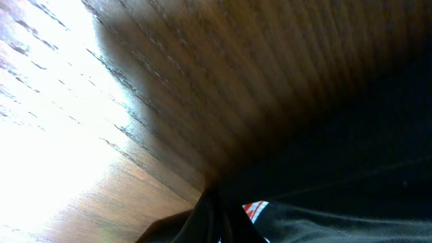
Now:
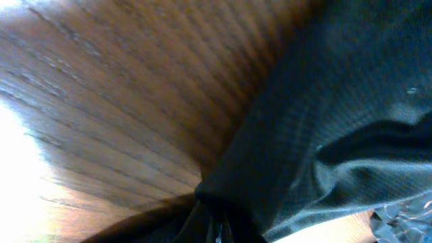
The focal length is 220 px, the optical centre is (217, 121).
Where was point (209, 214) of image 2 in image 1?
on the gripper
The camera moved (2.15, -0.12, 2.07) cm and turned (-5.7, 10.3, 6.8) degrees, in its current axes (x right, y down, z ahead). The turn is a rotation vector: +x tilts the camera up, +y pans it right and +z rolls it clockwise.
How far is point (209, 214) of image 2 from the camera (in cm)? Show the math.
In image 1: it moves with the camera, so can't triangulate
Depth ≈ 6.9 cm
